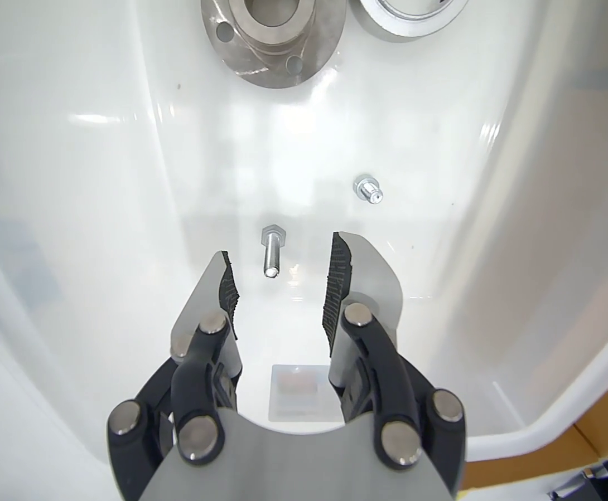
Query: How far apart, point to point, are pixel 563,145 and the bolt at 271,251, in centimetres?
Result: 14.4 cm
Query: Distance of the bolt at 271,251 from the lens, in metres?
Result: 0.146 m
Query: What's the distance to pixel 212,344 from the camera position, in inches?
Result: 3.1 in
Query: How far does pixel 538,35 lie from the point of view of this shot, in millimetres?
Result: 112 mm
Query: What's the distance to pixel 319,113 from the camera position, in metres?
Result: 0.132 m
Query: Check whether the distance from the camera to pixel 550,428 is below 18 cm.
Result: yes
